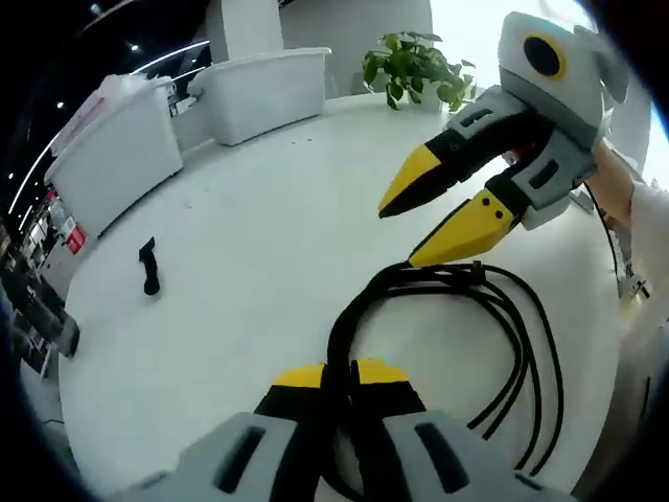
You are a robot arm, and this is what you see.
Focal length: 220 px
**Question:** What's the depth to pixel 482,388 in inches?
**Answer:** around 3.8 inches

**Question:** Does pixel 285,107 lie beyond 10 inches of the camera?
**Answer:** yes

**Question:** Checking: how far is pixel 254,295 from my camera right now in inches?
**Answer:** around 6.5 inches

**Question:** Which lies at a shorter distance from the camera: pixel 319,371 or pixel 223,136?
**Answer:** pixel 319,371

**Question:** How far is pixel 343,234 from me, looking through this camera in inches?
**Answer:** around 7.9 inches

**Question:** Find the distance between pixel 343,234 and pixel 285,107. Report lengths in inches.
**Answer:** around 21.3 inches

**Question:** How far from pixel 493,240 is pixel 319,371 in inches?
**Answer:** around 4.0 inches

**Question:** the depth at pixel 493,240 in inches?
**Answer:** around 3.4 inches

